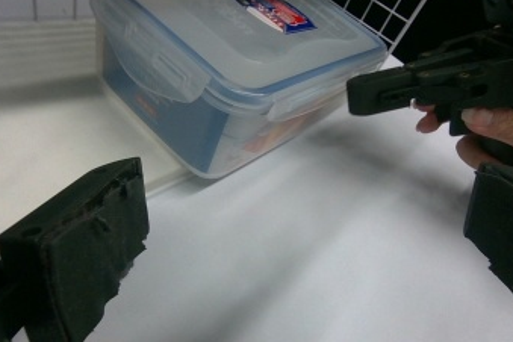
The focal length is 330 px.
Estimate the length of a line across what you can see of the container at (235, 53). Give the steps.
True size ≈ 15.3 cm
Edges: (105, 78), (345, 78)
Size in the image = 345 - 105 = 240 px
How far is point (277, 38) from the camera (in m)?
0.196
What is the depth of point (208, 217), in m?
0.192
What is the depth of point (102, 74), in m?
0.210
